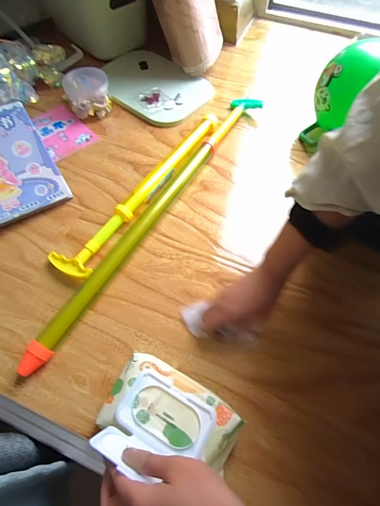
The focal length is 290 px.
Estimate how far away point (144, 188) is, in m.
0.487
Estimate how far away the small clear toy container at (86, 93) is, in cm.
58.9
